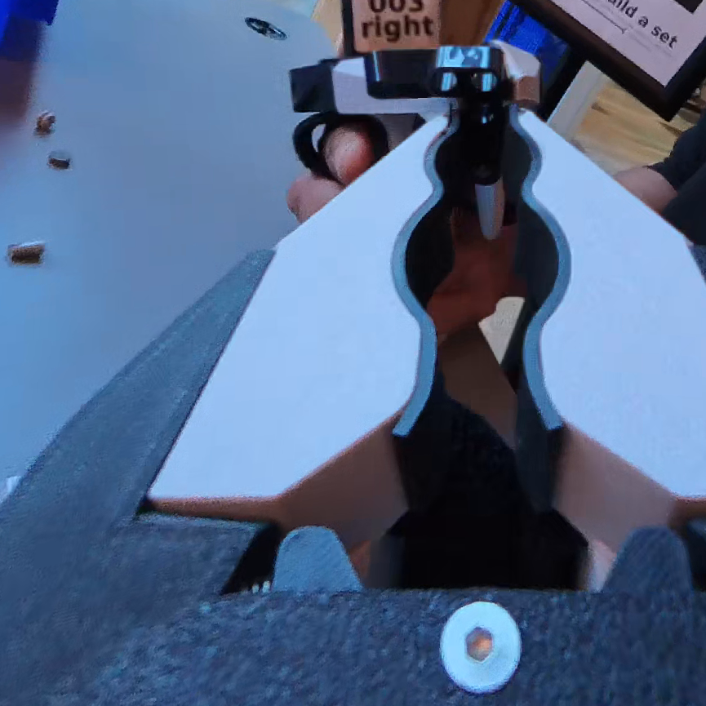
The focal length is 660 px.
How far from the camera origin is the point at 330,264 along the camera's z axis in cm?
9.6

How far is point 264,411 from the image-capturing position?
79 millimetres

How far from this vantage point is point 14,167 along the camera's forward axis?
28.7 centimetres

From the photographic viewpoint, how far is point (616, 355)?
0.077 metres

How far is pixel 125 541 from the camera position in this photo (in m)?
0.072

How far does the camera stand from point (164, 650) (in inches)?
2.38
